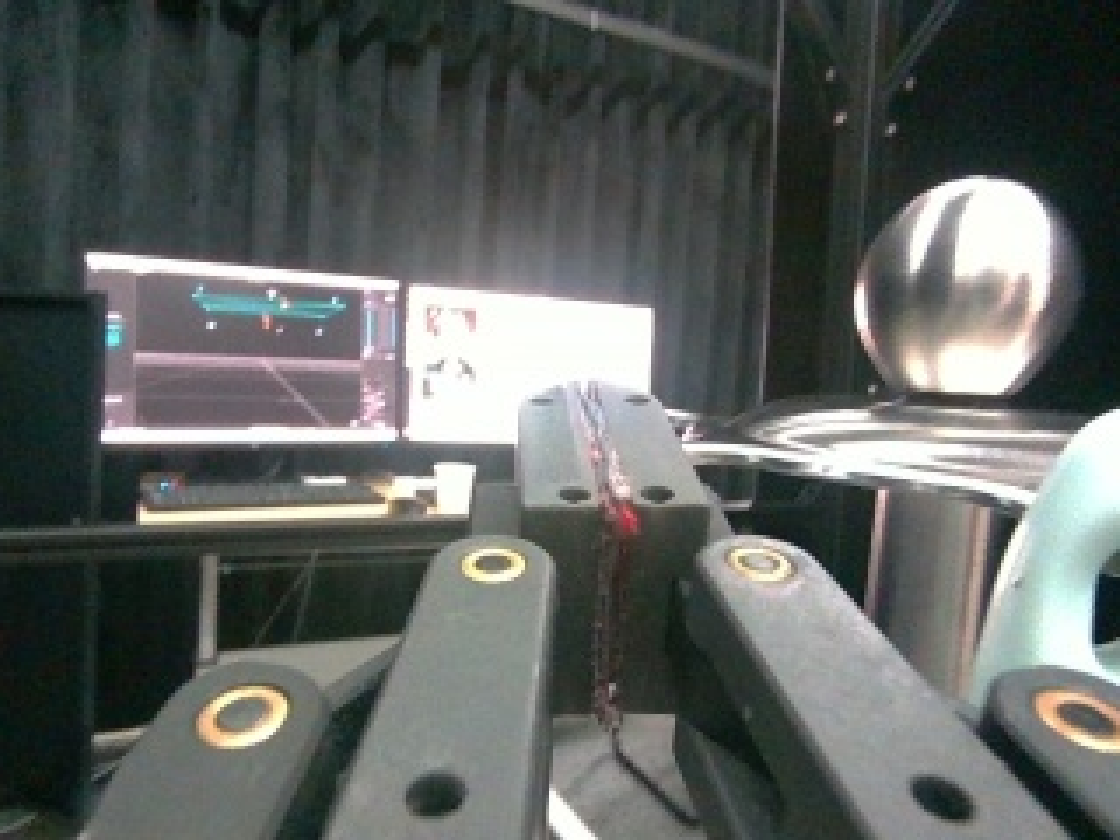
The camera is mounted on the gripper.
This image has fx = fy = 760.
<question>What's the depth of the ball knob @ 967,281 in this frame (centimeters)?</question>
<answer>11.5 cm</answer>
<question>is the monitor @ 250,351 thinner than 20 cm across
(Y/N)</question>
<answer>N</answer>
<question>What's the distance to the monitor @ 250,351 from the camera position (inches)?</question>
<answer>59.0 in</answer>
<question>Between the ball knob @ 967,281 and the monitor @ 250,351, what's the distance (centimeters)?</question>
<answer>150.6 cm</answer>
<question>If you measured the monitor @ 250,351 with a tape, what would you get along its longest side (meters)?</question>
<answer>0.553 m</answer>
